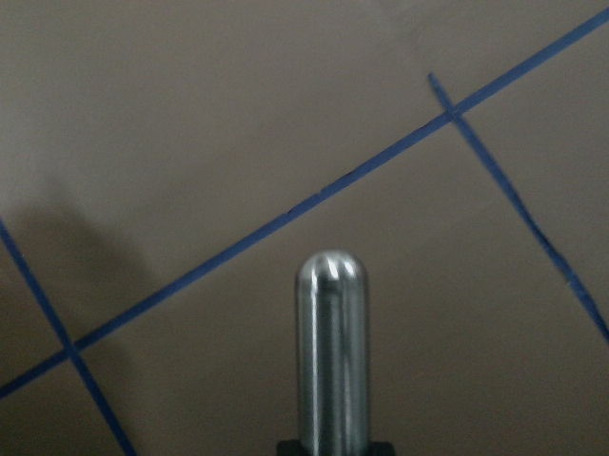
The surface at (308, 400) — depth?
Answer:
13.7 centimetres
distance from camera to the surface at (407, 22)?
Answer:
37.8 centimetres
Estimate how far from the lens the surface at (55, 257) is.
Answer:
40.0 centimetres
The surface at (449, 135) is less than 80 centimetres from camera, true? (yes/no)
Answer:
yes
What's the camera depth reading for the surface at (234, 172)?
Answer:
38.7 centimetres
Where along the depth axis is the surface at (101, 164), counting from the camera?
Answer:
39.9 centimetres
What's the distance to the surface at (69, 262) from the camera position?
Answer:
39.8 centimetres
